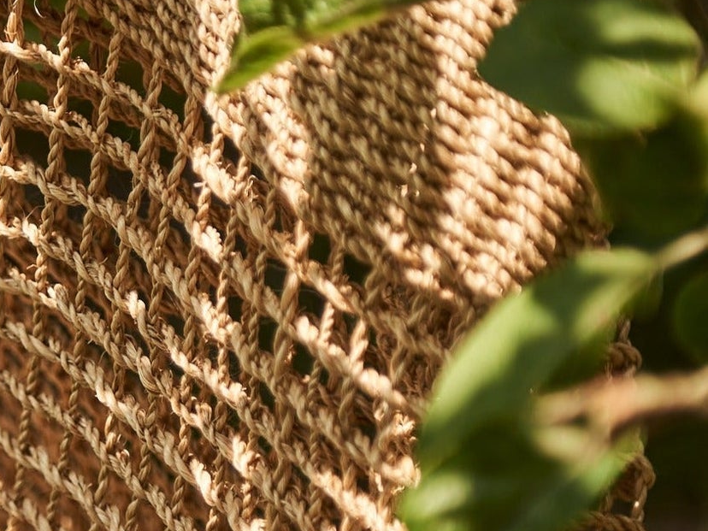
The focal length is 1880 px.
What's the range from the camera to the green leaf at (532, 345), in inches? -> 15.6 in or so.
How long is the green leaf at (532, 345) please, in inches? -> Roughly 2.5 in at its longest.
